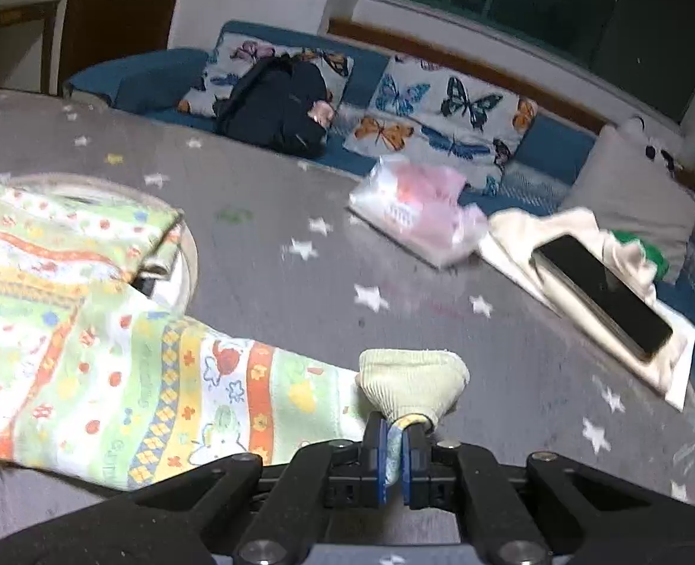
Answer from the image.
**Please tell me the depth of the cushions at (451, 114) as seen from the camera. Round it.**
1.57 m

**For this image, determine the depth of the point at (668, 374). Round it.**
0.31 m

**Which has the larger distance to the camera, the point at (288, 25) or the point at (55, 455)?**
The point at (288, 25)

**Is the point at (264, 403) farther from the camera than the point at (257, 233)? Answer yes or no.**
No

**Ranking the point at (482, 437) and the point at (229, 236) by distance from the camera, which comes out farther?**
The point at (229, 236)

